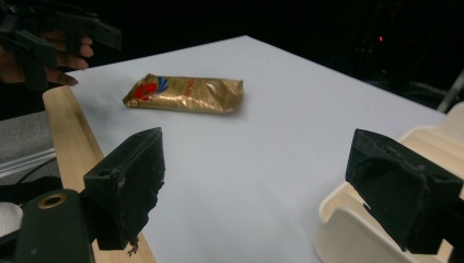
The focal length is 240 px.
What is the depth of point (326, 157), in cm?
31.8
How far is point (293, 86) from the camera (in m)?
0.48
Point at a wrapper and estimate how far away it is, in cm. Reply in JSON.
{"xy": [161, 92], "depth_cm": 39.8}
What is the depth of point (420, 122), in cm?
38.9
